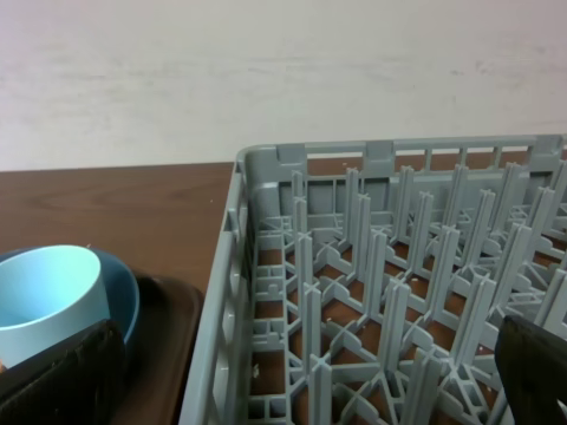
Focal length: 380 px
Q: Range to point (288, 308)? Reply in plain English.
A: Depth: 0.318 m.
Q: What's the camera depth reading for point (546, 98)? Reply in plain English.
A: I'd say 0.578 m.
Q: Judging from the image, how far is point (288, 308) from point (332, 231)? Reply in plain English.
A: Close to 0.116 m.
Q: Tell me how far into the scene point (529, 272) sits, measured from the camera. Reply in plain English.
A: I'd say 0.340 m.
Q: Work out how far point (392, 201) is from the camera's viewpoint. Reply in plain English.
A: It's about 0.426 m away.
Q: Is point (542, 17) nearer to the point the photo was taken from than point (332, 231)? True or false?
A: false
